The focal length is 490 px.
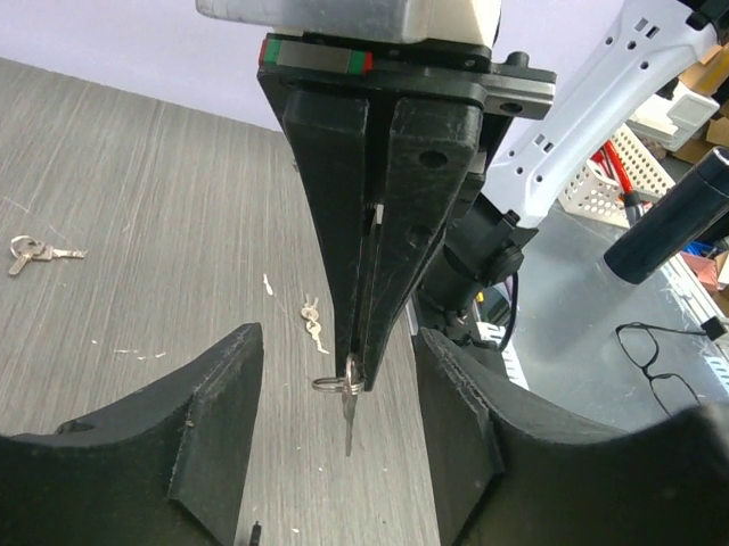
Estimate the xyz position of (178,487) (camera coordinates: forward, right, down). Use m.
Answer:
(0.071, -0.027, 0.032)

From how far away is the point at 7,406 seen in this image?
1.072 ft

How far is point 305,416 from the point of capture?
0.410 metres

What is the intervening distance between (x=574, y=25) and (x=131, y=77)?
59.2 cm

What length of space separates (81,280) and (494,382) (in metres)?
0.414

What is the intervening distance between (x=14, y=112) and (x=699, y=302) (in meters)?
0.982

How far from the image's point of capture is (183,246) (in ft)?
1.579

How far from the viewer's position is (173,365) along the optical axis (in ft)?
1.293

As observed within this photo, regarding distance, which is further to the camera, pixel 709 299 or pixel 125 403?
pixel 709 299

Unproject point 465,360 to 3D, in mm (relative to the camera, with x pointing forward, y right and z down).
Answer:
(112, 23, 20)

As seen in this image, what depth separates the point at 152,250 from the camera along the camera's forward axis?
1.517ft

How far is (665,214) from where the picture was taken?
693 millimetres

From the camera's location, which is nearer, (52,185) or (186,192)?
(52,185)

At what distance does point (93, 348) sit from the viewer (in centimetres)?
37.8

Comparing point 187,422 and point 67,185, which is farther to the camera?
point 67,185

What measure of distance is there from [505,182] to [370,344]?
0.306 meters

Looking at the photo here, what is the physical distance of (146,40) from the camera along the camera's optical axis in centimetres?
59.8
